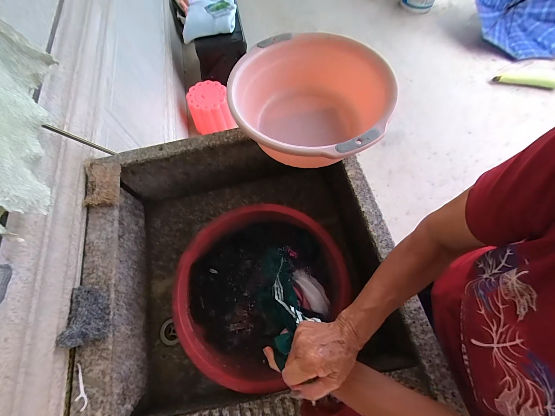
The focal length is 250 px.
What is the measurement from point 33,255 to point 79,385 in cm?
22.2

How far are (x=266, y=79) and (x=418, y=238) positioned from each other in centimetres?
46.2

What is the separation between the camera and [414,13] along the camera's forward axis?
82.73 inches

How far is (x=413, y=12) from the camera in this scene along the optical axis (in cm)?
209.3

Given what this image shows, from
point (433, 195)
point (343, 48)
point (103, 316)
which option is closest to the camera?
point (103, 316)

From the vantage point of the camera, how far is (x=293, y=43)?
0.55 meters

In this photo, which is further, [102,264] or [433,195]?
[433,195]

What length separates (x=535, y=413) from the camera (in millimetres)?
208

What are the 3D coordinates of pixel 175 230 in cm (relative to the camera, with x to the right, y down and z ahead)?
(-29.7, 6.6, 71.5)

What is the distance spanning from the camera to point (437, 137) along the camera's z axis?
4.972ft

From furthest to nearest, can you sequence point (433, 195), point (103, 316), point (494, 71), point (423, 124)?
1. point (494, 71)
2. point (423, 124)
3. point (433, 195)
4. point (103, 316)

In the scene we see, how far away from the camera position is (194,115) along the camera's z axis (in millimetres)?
1339

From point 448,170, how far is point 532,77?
1.18 metres

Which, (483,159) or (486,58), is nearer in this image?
(483,159)

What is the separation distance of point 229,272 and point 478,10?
2761 mm

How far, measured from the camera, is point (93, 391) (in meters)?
0.39

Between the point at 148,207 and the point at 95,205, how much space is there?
214 millimetres

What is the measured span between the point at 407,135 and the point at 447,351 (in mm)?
1380

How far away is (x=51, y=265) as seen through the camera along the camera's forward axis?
40.9 cm

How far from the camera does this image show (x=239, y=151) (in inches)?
24.78

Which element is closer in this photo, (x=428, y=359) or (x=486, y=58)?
(x=428, y=359)

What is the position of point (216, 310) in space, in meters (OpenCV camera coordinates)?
(-0.133, 0.226, 0.541)

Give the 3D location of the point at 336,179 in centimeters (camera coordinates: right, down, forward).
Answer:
(16.6, -8.0, 68.9)
